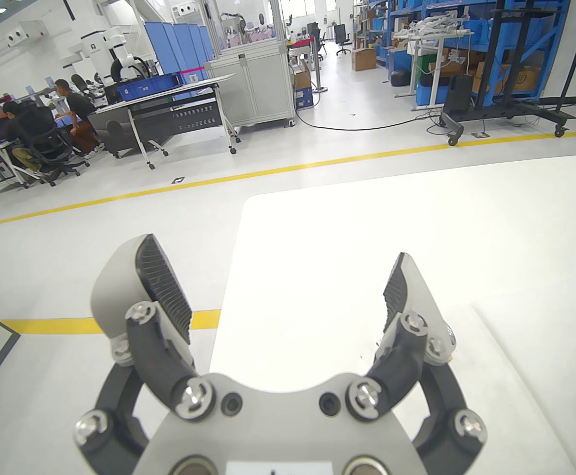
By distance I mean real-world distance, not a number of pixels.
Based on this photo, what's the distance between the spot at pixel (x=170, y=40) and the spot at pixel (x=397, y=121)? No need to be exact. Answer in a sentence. The distance separating the spot at pixel (x=170, y=40) and the spot at pixel (x=397, y=121) is roughly 482 centimetres.
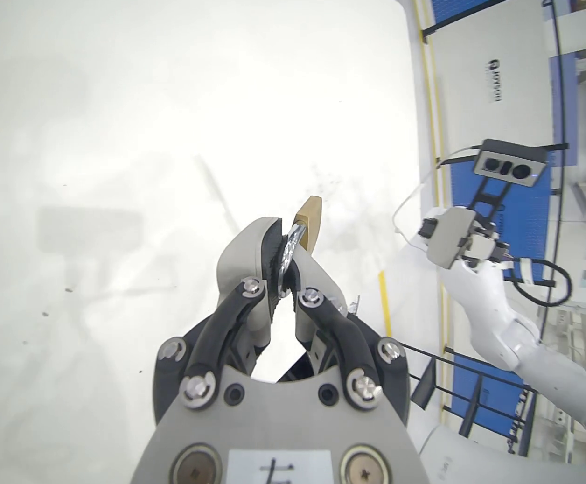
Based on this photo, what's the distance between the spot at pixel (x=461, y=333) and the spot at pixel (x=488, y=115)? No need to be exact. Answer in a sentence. The distance separating the spot at pixel (x=461, y=333) and the spot at pixel (x=488, y=115) is roughly 298 centimetres.
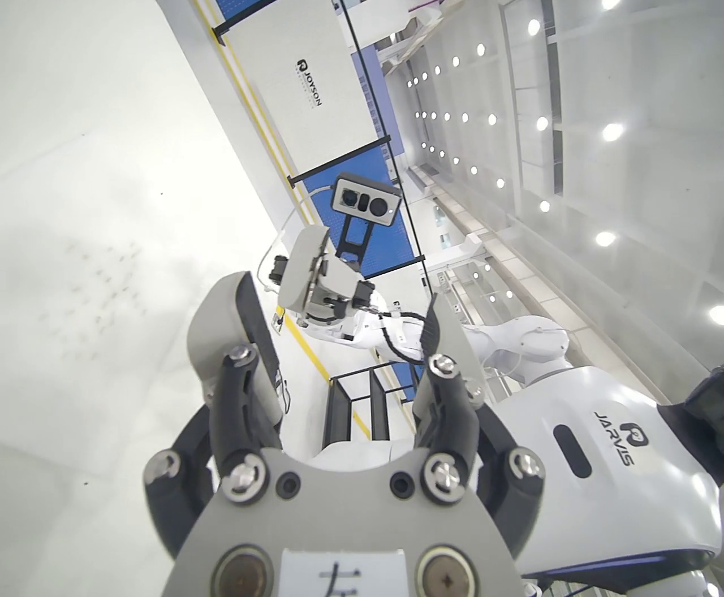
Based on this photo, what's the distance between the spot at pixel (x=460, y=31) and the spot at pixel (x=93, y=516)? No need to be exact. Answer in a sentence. The distance separating the spot at pixel (x=460, y=31) and the spot at pixel (x=93, y=516) is roughly 814 centimetres.
